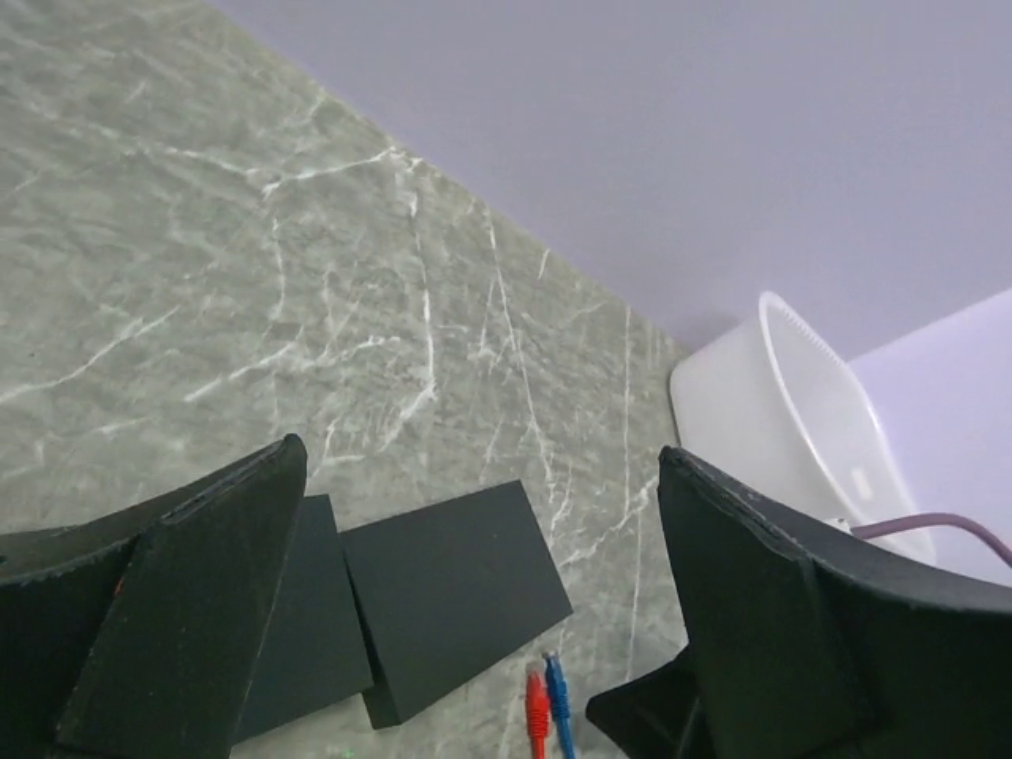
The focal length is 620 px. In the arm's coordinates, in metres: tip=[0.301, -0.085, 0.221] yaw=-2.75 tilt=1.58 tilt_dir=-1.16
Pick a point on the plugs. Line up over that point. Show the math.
Plugs: at (546, 709)
Spot straight below the gripper: (156, 646)
Offset right in the picture ~ 0.234 m
Offset up in the picture ~ 0.014 m (measured parallel to the ground, though from here the point appears below the landing spot)
Picture right, in the arm's axes = (cos(yaw), sin(yaw)) = (cos(-2.75), sin(-2.75)) = (-0.924, -0.382)
Picture up, in the arm's axes = (-sin(yaw), cos(yaw)) = (0.382, -0.924)
Move = offset right * picture right + offset up * picture up = 0.234 * (-0.924, -0.382) + 0.014 * (0.382, -0.924) = (-0.211, -0.102) m
Target = tip + move = (0.301, -0.085) + (-0.211, -0.102) = (0.090, -0.187) m
Length of the move = sqrt((-0.211)**2 + (-0.102)**2) = 0.234 m
Lined up before the move (within 0.02 m)? 0.234 >= 0.02, so no
